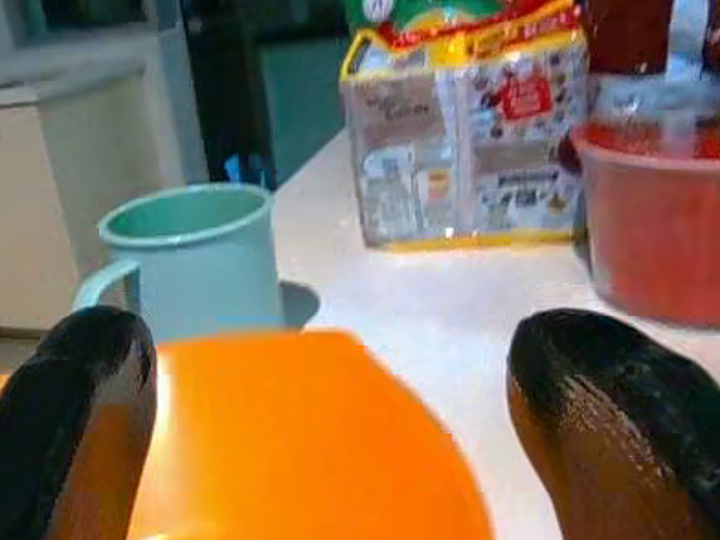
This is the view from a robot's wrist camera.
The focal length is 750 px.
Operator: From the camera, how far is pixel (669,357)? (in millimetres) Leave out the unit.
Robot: 81
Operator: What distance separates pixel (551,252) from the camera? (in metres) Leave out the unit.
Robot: 0.455
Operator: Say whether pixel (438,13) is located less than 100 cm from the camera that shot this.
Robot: yep
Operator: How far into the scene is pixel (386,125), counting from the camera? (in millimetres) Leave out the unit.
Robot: 453
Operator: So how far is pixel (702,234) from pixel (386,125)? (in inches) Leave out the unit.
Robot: 7.5
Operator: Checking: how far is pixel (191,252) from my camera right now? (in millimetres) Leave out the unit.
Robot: 309
